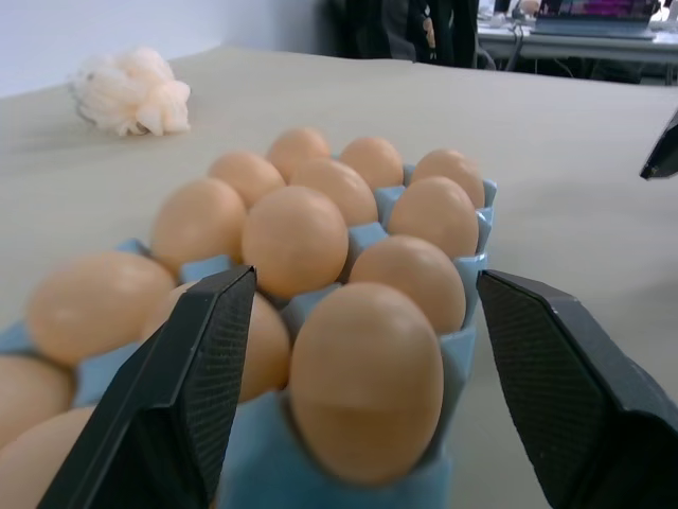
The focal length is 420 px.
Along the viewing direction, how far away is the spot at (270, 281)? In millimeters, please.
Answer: It's roughly 152 mm from the lens.
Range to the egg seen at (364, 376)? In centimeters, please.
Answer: The camera is 9.6 cm from the egg seen at (364, 376).
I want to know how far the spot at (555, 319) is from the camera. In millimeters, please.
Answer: 71 mm.
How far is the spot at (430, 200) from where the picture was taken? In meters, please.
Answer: It's roughly 0.186 m from the lens.
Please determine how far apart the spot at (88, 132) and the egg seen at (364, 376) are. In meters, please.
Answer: Straight line: 0.428 m.
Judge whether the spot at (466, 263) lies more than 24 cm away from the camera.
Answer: nope
